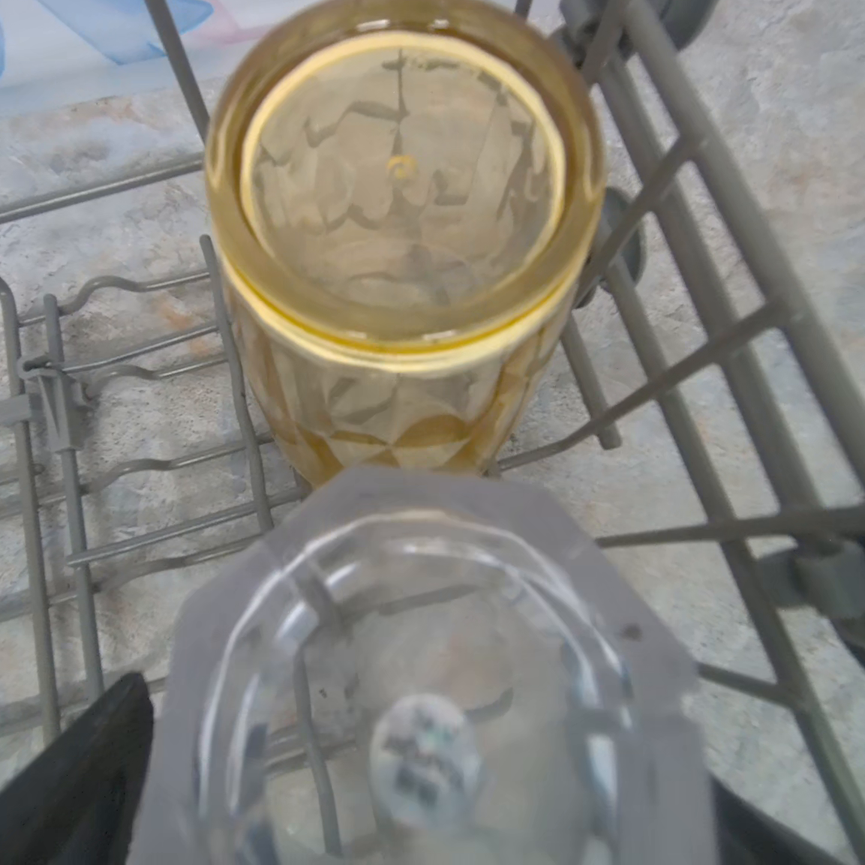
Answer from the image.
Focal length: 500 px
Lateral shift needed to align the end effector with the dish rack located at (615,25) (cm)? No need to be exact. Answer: right by 5
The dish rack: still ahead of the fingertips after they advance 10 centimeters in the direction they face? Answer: no
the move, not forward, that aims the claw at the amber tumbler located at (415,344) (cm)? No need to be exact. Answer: right by 1, up by 6
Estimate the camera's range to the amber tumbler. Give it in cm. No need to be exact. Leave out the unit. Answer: 7
